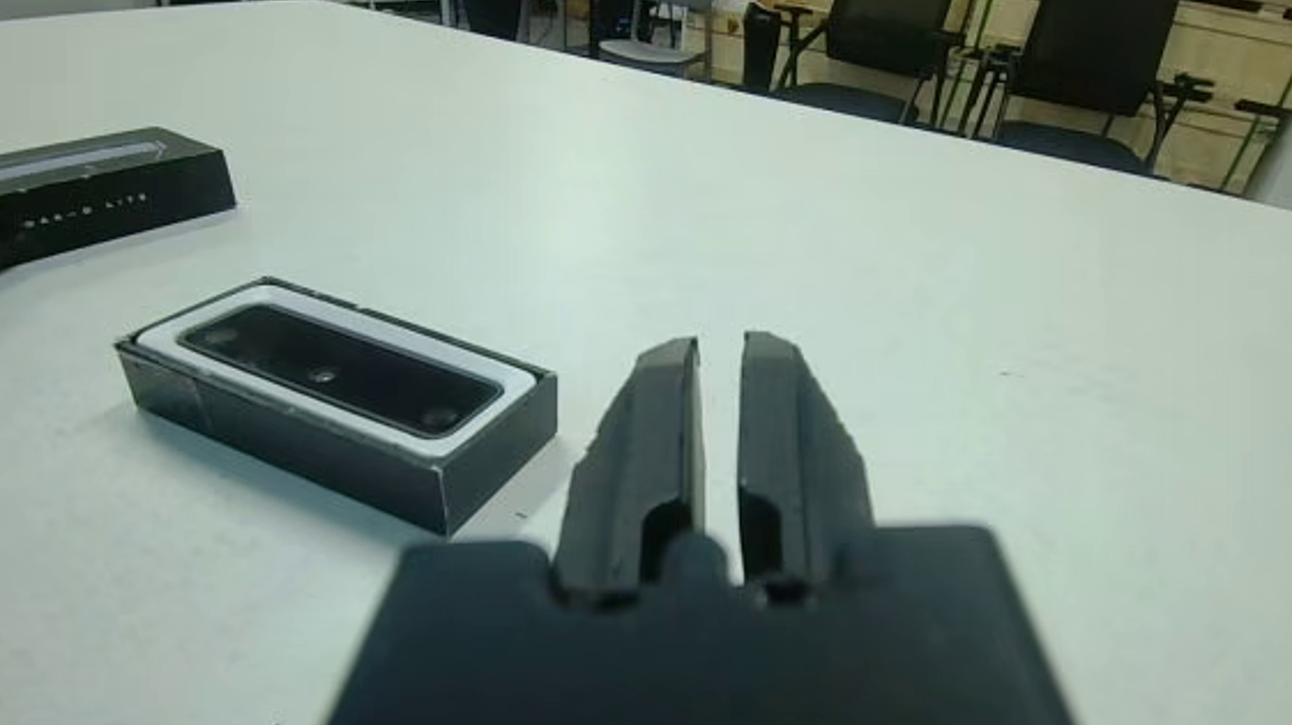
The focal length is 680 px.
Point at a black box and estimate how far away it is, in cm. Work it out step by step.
Location: (408, 420)
Opposite edges: (140, 329), (523, 463)
Apparent size = √((523 - 140)² + (463 - 329)²) = 406 px
Actual size ≈ 10.9 cm
Depth = focal length × actual size / apparent size = 680 × 10.9 / 406 = 18.3 cm
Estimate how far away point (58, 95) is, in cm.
41.1
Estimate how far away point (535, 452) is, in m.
0.192
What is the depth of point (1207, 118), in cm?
250.4
